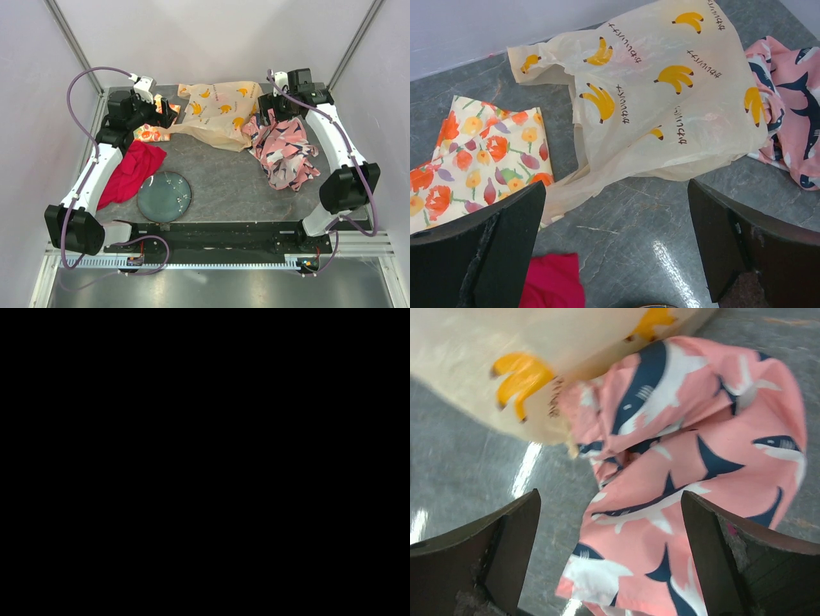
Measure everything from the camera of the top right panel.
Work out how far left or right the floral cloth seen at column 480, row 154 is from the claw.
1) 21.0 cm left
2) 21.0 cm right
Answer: 1
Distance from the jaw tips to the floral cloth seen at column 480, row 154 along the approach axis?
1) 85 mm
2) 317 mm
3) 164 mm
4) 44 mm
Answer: 3
